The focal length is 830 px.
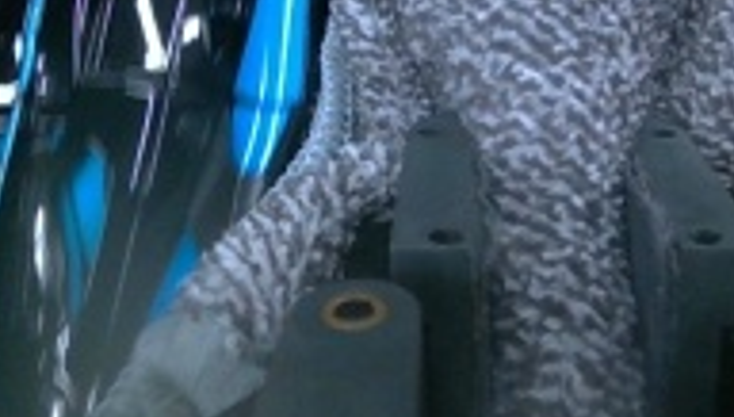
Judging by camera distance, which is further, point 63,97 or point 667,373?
point 63,97

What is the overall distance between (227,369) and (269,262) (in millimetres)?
11

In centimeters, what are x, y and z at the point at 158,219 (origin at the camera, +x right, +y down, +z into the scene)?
(-2.4, 0.1, 10.3)

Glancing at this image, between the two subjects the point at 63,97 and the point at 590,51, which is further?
the point at 63,97

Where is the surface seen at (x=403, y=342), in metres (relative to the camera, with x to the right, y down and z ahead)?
(0.003, 0.009, 0.059)

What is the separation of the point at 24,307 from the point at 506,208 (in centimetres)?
6.0

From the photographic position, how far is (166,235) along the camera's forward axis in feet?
0.337

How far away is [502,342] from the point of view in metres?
0.071

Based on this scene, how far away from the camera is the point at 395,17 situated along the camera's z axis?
0.304ft

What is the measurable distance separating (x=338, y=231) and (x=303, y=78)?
3.4 cm

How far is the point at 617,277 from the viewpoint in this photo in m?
0.073

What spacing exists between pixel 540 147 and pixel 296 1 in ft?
0.165

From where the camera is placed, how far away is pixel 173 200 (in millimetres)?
104

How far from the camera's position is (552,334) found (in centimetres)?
7.1

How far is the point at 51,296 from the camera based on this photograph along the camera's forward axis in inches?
4.03

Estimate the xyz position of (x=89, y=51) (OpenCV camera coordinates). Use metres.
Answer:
(-0.034, -0.020, 0.107)

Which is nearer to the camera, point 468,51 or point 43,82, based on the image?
point 468,51

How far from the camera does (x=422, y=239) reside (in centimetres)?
6.5

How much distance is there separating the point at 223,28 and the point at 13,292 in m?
0.041

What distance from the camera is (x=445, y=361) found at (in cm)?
6.6
